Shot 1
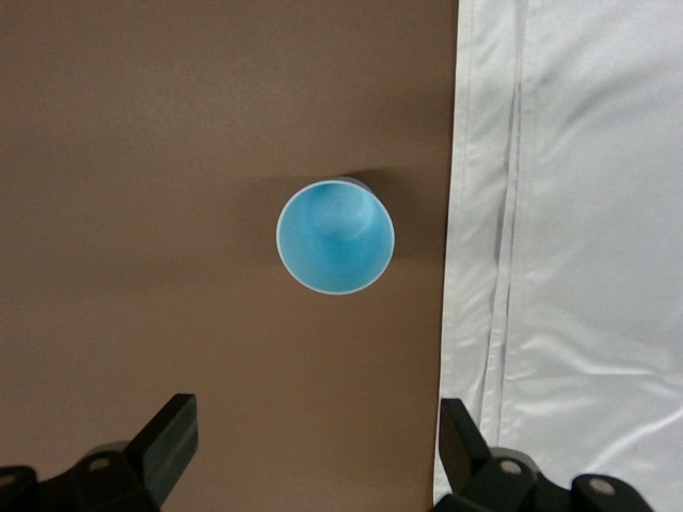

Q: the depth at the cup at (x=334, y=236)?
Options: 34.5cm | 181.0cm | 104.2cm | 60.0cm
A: 34.5cm
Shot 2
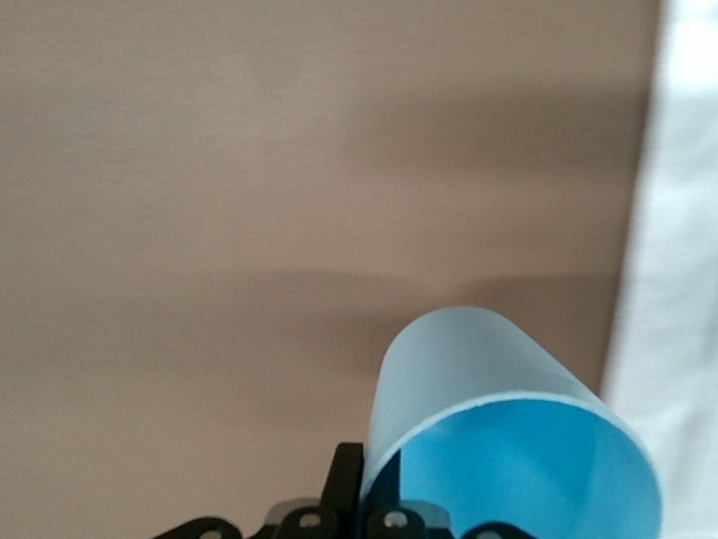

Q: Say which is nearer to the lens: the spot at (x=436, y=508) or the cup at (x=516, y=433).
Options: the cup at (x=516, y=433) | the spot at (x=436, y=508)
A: the spot at (x=436, y=508)
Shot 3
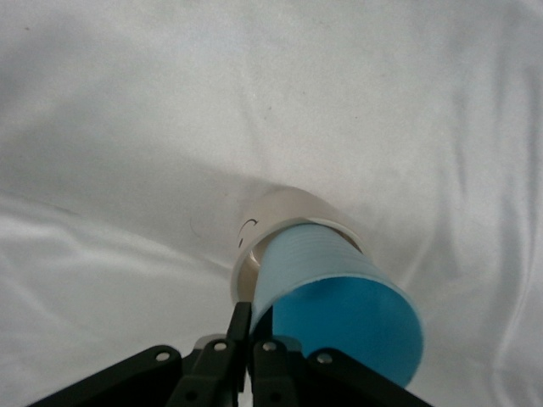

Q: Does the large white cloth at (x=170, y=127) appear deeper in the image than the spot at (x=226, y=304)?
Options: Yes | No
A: No
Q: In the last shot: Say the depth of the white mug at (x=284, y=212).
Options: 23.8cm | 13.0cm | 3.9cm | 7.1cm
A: 23.8cm
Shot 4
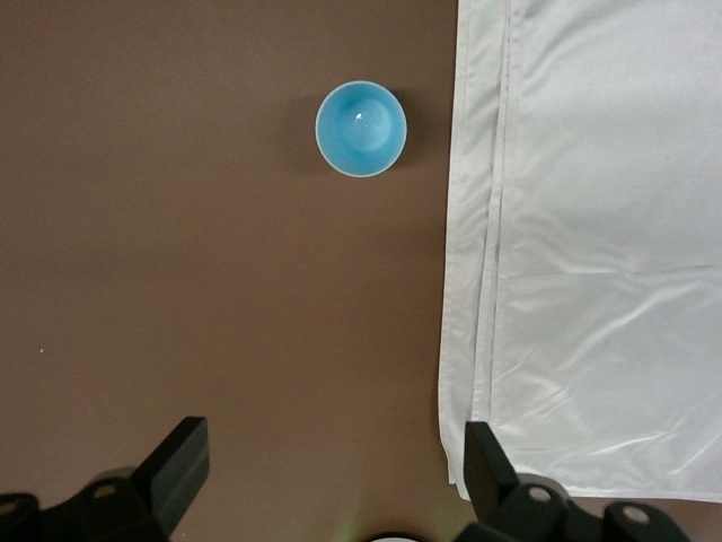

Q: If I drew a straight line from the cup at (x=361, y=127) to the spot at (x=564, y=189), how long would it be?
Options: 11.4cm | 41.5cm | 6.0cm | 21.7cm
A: 21.7cm
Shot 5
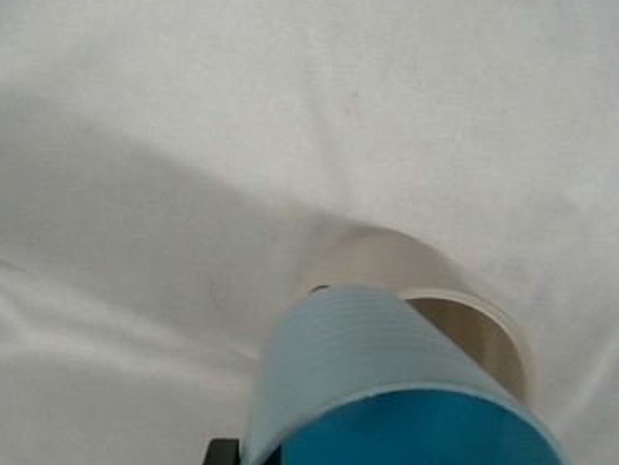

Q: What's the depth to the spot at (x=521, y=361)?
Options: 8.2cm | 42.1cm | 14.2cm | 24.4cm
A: 24.4cm
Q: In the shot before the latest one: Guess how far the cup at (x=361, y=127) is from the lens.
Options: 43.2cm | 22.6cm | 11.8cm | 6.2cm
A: 43.2cm
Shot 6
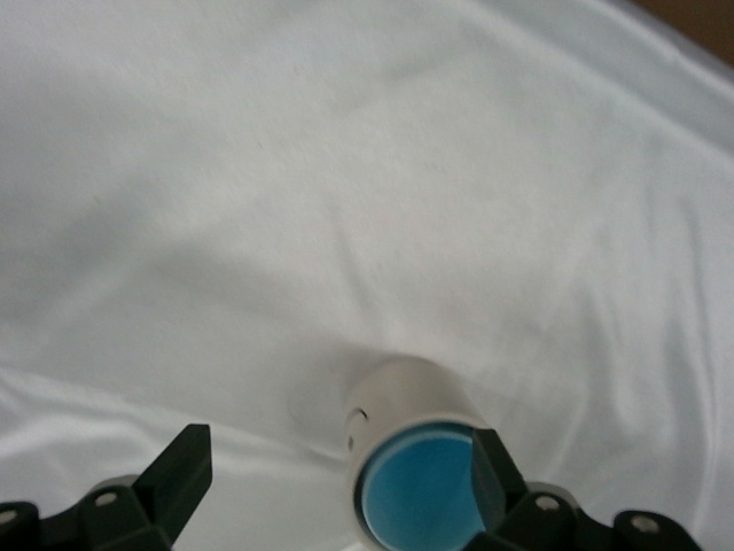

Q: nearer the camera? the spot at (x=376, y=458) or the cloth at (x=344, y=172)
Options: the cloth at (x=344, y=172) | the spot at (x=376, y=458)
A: the spot at (x=376, y=458)
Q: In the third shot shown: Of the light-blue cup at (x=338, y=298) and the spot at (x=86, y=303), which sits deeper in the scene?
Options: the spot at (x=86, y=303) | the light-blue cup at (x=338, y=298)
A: the spot at (x=86, y=303)
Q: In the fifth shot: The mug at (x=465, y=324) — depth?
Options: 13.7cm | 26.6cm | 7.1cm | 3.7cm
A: 26.6cm
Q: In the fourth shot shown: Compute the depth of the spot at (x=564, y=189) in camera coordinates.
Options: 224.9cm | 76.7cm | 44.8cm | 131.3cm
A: 44.8cm
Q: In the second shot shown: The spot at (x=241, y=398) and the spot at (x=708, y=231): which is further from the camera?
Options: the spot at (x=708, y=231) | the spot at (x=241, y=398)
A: the spot at (x=241, y=398)
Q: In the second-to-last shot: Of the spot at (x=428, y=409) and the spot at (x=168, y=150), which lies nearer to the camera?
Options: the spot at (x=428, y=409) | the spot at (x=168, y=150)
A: the spot at (x=428, y=409)
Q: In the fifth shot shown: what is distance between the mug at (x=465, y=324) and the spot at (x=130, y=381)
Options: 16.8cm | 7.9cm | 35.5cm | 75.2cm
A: 16.8cm
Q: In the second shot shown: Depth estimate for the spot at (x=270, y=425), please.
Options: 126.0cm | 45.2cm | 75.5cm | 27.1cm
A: 27.1cm
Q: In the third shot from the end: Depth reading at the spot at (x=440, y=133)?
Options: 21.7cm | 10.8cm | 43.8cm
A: 43.8cm
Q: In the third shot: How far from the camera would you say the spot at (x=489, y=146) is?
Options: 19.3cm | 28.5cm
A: 28.5cm
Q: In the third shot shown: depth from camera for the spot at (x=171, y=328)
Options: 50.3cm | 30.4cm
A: 30.4cm
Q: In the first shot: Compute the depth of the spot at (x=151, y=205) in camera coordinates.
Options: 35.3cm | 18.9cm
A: 35.3cm
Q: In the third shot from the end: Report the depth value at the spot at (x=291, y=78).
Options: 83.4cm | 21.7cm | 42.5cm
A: 42.5cm
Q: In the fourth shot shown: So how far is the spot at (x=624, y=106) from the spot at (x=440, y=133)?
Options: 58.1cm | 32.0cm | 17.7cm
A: 17.7cm
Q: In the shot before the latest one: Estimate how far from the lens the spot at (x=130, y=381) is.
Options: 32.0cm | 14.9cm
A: 32.0cm
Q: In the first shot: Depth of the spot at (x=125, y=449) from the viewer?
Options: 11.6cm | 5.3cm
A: 11.6cm
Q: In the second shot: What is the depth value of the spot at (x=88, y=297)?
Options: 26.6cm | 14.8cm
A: 26.6cm
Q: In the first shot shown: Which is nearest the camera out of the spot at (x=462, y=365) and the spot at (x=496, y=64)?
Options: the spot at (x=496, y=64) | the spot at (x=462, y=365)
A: the spot at (x=496, y=64)
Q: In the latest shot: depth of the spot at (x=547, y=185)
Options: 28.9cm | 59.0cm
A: 28.9cm
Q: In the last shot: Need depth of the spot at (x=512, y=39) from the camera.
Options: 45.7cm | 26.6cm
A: 26.6cm
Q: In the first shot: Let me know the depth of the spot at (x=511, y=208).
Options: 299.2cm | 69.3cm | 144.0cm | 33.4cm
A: 33.4cm
